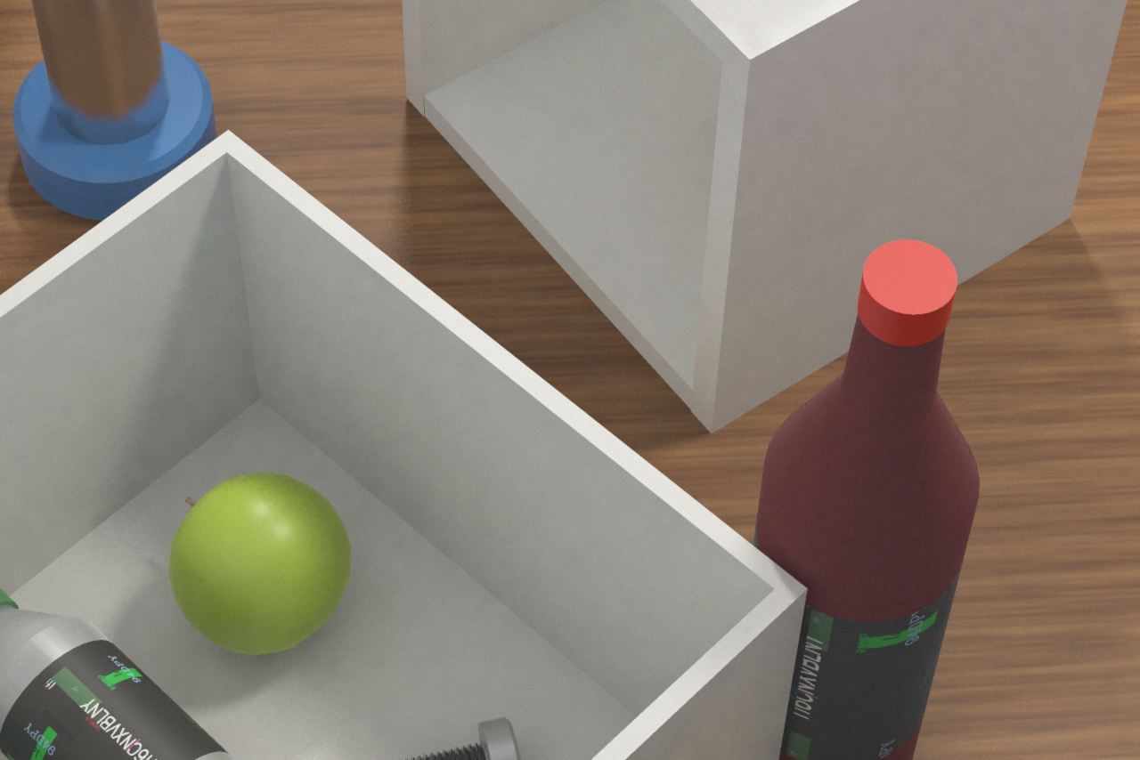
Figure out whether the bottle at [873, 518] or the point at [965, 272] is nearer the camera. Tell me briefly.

The bottle at [873, 518].

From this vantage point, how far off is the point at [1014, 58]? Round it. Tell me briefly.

Its depth is about 112 cm.

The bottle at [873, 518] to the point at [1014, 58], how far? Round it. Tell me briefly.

About 28 cm, straight-line.

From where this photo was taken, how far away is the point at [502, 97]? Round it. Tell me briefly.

I'd say 128 cm.

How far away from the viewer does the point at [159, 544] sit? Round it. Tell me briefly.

Around 115 cm.

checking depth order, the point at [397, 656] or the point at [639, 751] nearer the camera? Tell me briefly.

The point at [639, 751] sits closer.

